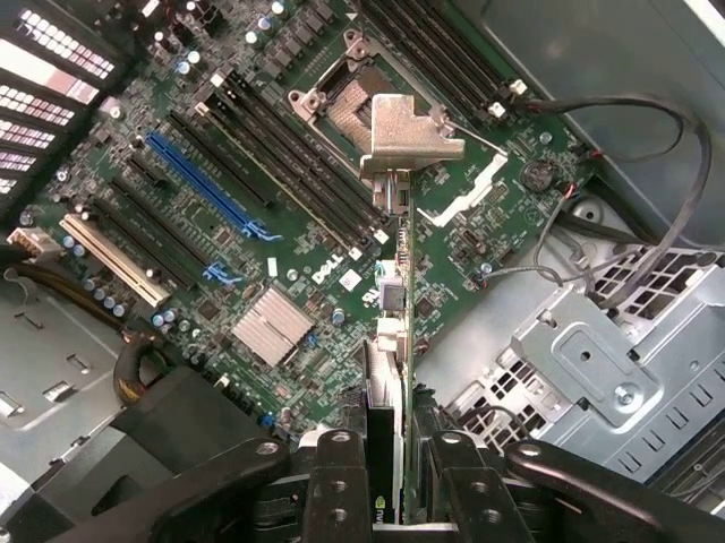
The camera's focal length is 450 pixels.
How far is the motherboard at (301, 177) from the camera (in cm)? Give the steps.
Physical size ~ 29.1 cm
Endpoints: (148, 44), (461, 317)
Apparent size = sqrt((461 - 148)**2 + (317 - 44)**2) = 415 px
Distance from the camera = focal length * physical size / apparent size = 450 * 29.1 / 415 = 31.6 cm
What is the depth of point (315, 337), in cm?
32.9
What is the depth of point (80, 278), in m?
0.321
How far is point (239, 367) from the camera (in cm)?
33.3
